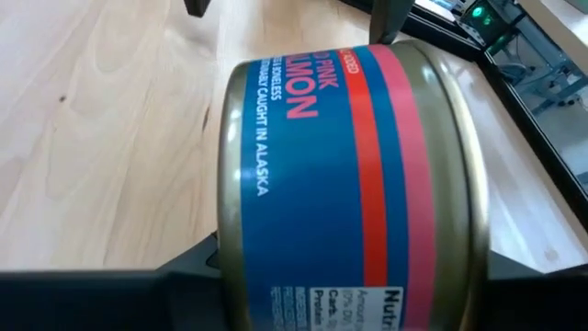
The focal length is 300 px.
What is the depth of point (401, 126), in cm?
6.4
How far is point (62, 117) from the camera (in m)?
0.184
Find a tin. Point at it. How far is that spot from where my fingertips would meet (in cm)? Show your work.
Where the fingertips would meet: pixel (322, 216), depth ≈ 10.9 cm
Tin: pixel (354, 196), depth ≈ 6.1 cm
Forward = object depth − fingertip depth = 6.1 − 10.9 = -4.8 cm
Right of the fingertips ≈ 0.2 cm
Down from the fingertips ≈ -1.2 cm
Total distance = √(forward² + right² + down²) = √((-4.8)² + 0.2² + (-1.2)²) = 5.0 cm
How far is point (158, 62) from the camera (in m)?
0.244
